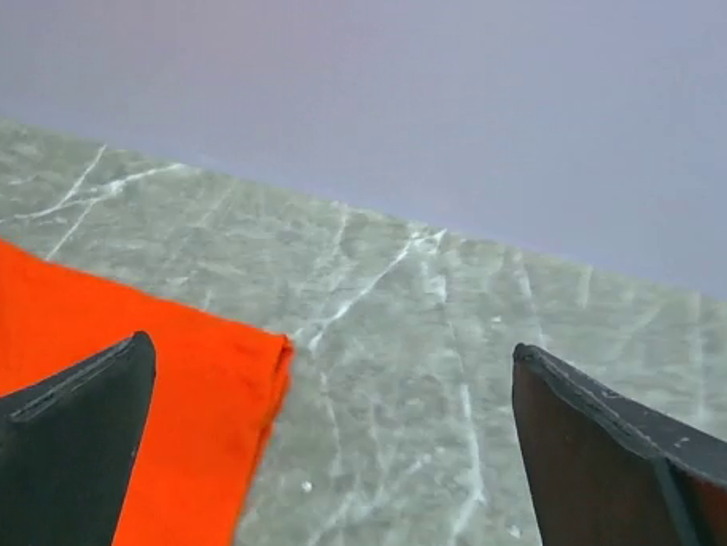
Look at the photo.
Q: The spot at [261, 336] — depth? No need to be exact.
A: 475 millimeters.
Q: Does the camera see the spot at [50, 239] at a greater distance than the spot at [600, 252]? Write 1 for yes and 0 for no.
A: 0
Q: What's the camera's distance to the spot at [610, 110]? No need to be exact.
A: 520 millimeters.
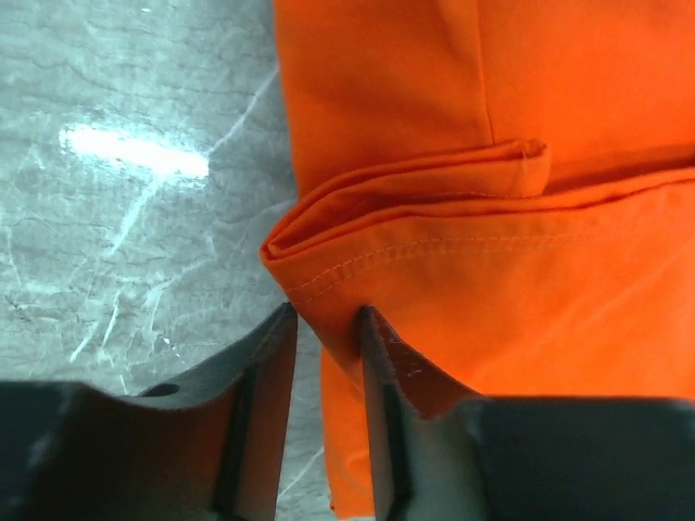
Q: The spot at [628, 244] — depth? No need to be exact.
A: 155 millimeters.
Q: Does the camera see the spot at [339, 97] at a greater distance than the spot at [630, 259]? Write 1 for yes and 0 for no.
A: 0
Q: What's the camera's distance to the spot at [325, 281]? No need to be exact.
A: 143 millimeters.
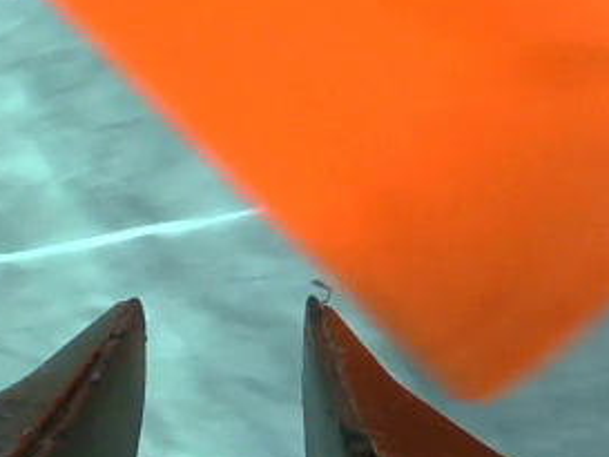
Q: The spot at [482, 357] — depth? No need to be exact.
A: 220 millimeters.
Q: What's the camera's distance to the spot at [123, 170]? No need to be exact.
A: 209 millimeters.
